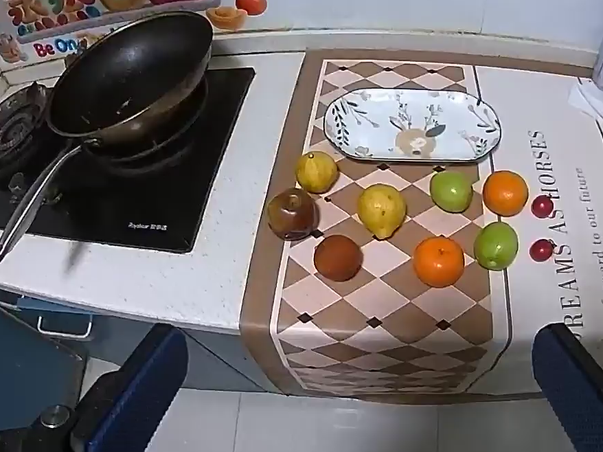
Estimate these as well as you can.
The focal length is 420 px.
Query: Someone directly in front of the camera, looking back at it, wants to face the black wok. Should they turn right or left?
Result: right
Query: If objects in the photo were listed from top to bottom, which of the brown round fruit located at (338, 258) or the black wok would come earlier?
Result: the black wok
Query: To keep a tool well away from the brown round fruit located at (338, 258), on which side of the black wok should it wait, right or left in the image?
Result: left
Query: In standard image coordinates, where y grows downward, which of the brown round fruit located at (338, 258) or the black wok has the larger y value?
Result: the brown round fruit
